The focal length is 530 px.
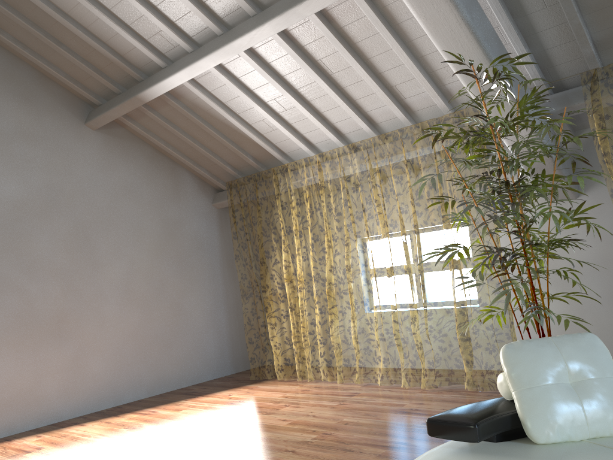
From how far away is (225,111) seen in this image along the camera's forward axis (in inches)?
228

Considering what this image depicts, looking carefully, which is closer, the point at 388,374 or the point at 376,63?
the point at 376,63

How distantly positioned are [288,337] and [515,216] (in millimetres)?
13800

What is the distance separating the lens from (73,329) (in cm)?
574

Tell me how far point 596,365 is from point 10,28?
582 centimetres

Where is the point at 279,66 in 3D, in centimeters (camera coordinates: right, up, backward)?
(-25, 156, -507)

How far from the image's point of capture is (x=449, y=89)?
4918mm

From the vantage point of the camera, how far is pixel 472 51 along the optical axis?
3.73 meters

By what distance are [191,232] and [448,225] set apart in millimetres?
13498

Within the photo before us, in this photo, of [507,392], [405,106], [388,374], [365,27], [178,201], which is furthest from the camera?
[388,374]

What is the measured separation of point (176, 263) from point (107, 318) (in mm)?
1165

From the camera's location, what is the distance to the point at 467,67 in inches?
152

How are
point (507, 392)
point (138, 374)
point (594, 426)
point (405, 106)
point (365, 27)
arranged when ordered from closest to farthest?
1. point (594, 426)
2. point (507, 392)
3. point (365, 27)
4. point (405, 106)
5. point (138, 374)

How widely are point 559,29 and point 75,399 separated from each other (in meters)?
5.75

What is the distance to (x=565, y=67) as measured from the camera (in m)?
4.43

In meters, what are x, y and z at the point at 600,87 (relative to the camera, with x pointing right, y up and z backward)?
(5.53, 2.67, -9.99)

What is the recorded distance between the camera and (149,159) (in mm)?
6792

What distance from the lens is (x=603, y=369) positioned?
2289 mm

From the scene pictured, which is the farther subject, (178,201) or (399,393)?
(178,201)

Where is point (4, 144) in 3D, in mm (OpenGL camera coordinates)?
(-3116, 880, -5477)

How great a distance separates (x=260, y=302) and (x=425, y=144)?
7.74 m

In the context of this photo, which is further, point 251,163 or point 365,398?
point 251,163

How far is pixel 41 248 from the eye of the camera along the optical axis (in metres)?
5.61
